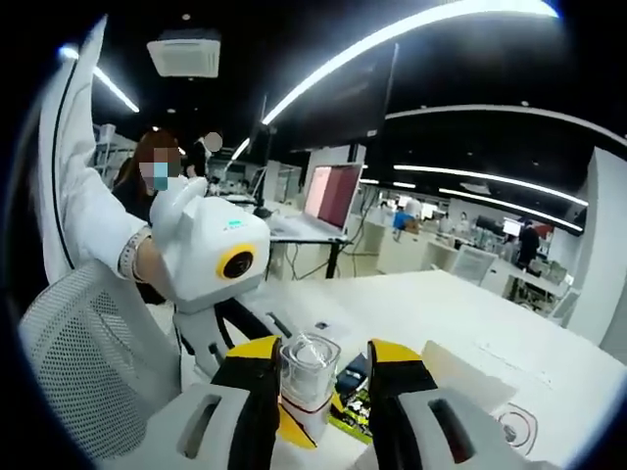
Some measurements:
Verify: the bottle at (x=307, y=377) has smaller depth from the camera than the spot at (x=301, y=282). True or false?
True.

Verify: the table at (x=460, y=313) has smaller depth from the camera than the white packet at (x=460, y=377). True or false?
False.

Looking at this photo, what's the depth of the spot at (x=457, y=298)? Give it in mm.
662 mm.

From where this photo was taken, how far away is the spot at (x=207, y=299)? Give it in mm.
115 mm.

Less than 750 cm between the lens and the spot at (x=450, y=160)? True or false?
True.

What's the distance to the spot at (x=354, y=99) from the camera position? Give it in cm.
52.8 cm.

